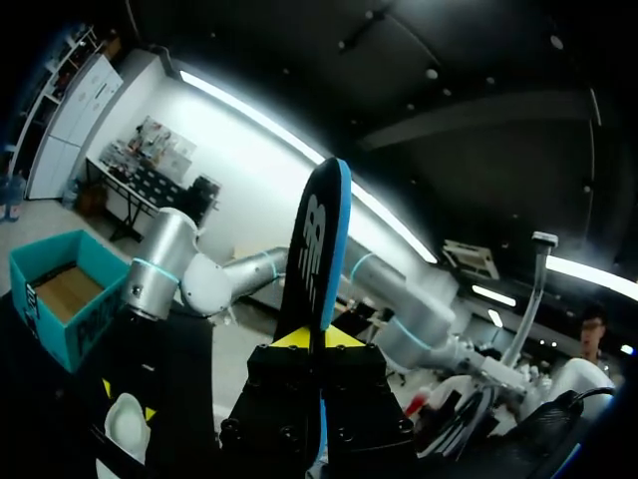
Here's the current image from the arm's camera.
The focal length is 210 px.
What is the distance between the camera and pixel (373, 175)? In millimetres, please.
Pixel (373, 175) sits about 3347 mm away.

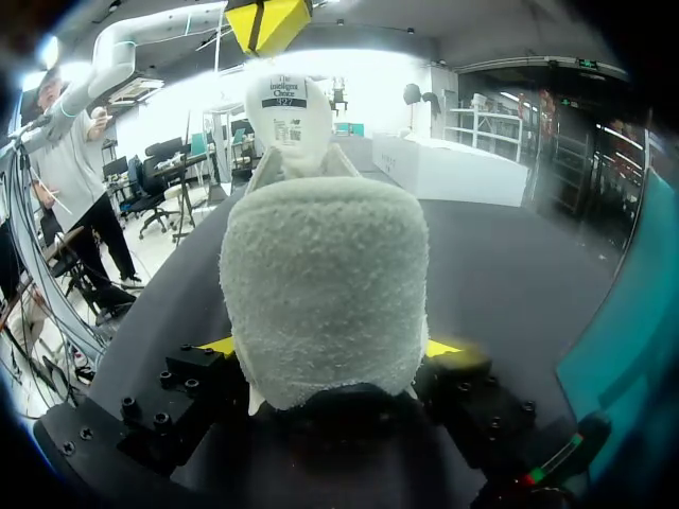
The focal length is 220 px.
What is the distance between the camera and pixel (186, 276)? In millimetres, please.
Pixel (186, 276) sits about 203 mm away.

